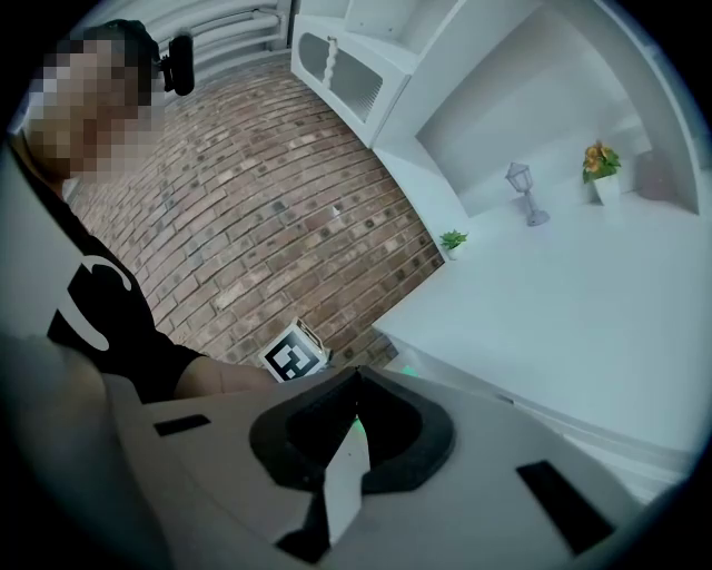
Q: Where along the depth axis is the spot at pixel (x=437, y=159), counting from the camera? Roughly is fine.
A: 23 in
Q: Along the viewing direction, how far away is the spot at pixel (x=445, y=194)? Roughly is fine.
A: 23 in
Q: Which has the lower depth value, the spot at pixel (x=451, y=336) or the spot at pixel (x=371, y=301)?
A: The spot at pixel (x=451, y=336)
